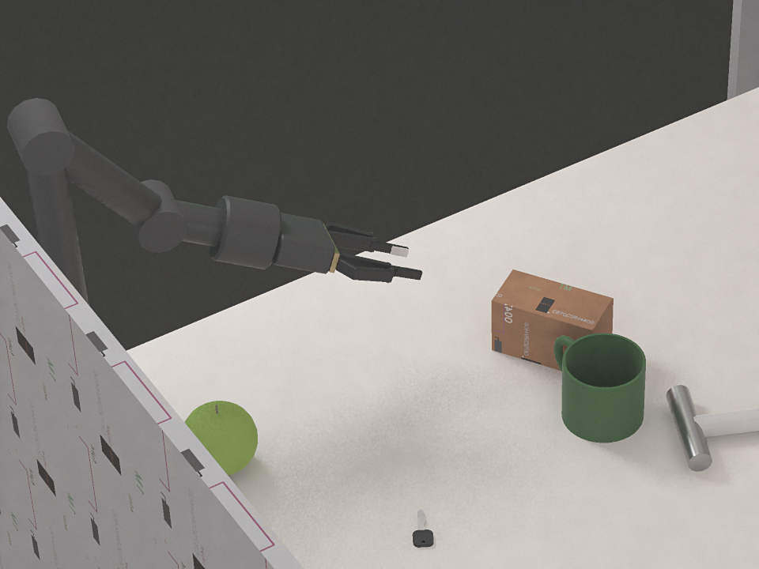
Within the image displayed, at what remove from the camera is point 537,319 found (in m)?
3.077

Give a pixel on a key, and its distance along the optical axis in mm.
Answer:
[422, 533], 2921 mm

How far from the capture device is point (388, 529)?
293.3 cm

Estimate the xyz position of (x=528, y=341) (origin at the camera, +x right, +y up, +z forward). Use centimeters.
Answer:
(16.8, -6.4, 310.4)

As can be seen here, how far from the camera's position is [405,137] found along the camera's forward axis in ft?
16.183

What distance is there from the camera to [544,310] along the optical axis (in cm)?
307.5

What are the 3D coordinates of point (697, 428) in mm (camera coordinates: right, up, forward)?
(346, -157, 2998)

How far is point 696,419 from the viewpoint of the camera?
9.871 ft

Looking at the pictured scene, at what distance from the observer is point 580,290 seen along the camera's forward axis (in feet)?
10.167

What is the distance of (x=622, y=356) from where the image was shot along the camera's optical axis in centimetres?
304.7

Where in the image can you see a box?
(544, 317)

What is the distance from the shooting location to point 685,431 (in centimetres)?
299.7

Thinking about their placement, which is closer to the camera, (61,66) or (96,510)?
(96,510)

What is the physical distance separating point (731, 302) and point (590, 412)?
11.40 inches

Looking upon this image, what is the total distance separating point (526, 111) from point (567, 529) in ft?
7.009

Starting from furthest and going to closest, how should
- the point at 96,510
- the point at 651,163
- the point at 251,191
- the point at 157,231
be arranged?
the point at 251,191 > the point at 651,163 > the point at 157,231 > the point at 96,510

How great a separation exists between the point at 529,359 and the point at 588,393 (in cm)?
15.8

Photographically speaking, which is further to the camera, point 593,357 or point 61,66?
point 61,66

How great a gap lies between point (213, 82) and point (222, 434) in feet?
7.202
